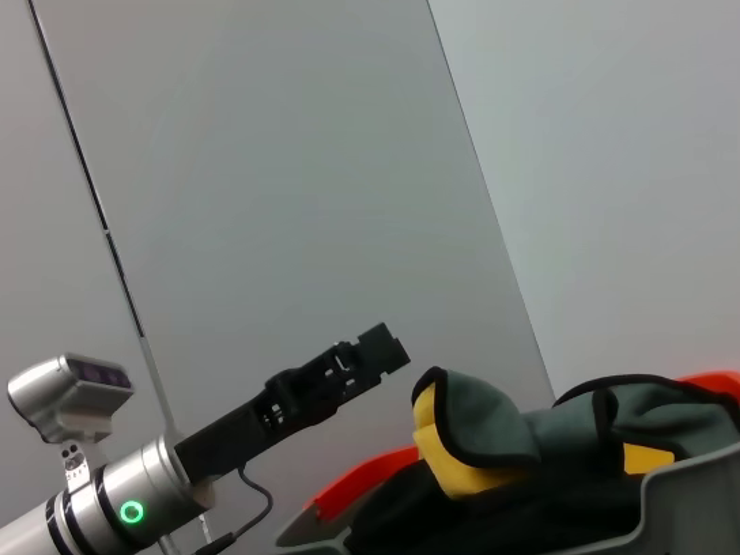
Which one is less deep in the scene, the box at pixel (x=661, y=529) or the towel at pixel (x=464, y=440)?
box
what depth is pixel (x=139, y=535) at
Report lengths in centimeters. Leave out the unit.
49.6
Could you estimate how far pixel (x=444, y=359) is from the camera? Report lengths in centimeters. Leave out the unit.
86.1
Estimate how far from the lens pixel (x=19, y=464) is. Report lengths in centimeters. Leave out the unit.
75.2
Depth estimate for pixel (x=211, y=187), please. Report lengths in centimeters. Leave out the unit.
81.8
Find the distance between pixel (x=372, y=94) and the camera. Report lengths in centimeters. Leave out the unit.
87.2
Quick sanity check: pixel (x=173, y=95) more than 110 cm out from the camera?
no
